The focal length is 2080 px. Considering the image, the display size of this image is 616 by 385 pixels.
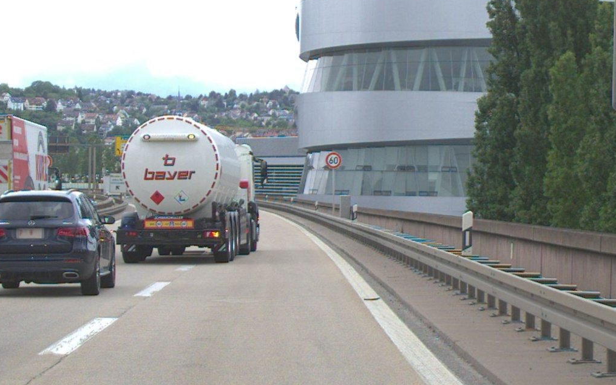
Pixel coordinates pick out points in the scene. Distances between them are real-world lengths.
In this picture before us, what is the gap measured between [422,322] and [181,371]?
712 cm

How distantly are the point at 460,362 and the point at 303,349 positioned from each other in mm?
1917

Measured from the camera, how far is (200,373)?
1796 centimetres

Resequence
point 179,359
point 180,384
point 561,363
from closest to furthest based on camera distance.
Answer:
point 180,384 < point 561,363 < point 179,359

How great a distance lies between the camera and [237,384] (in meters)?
16.9

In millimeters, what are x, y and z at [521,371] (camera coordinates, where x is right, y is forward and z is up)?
(1807, 17601, -1502)

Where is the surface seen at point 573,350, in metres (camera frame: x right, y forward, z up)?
(2.46, 19.33, -1.45)

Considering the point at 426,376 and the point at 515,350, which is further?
the point at 515,350

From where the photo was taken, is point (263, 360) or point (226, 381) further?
point (263, 360)

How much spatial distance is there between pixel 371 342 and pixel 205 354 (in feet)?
8.29

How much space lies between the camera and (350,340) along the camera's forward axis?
22.0 meters

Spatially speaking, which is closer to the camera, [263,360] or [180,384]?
[180,384]

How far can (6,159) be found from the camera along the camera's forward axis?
48.9 m

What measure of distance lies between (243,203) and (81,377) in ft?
111

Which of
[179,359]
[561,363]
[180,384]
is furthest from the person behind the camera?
[179,359]

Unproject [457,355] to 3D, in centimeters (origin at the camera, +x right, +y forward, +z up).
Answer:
(143, 1995, -155)

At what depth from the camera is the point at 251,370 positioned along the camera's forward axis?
716 inches

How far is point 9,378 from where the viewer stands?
17.1 metres

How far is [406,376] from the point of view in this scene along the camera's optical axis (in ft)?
58.1

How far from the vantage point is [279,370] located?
18.2 m

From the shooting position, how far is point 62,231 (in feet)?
99.4

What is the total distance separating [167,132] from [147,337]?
24.6 meters

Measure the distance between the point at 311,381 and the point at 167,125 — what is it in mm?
29852
